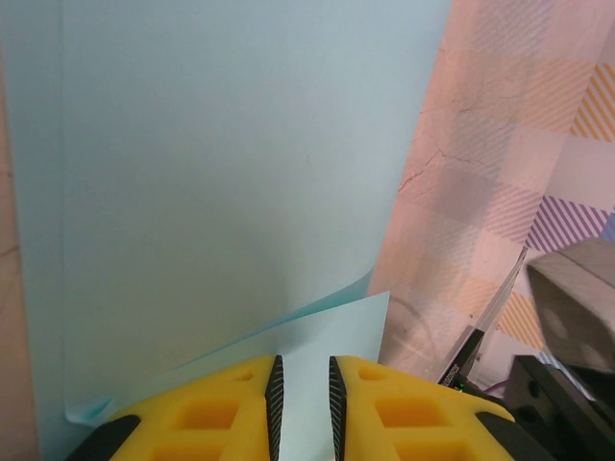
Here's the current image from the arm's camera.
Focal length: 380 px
The spot at (x=488, y=113) lies at roughly 16.7 cm from the camera.
The photo places the sheet at (x=231, y=173) at a depth of 6.5 cm.
Between the spot at (x=277, y=82) and the spot at (x=500, y=326), the one closer to the camera is the spot at (x=277, y=82).
